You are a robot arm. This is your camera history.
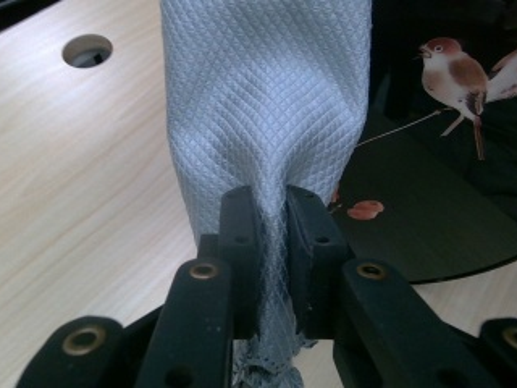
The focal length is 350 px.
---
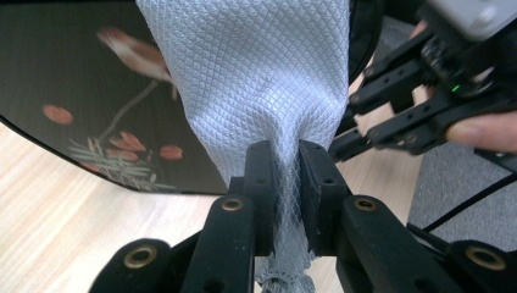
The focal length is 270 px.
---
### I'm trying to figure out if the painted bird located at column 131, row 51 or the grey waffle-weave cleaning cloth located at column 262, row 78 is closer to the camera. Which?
the grey waffle-weave cleaning cloth

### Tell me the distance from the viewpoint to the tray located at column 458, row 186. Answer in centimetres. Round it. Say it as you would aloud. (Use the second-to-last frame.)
seventeen centimetres

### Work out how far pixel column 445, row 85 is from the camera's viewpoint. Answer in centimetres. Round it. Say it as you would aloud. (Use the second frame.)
sixteen centimetres

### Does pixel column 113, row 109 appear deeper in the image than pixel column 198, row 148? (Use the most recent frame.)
no

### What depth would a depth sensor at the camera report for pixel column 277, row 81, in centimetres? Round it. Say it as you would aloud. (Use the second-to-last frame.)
ten centimetres

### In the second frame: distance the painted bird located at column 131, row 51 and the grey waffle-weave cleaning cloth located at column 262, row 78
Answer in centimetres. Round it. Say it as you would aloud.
six centimetres

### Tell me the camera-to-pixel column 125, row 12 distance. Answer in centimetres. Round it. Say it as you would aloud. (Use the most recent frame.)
ten centimetres

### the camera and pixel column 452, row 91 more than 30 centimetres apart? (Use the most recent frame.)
no

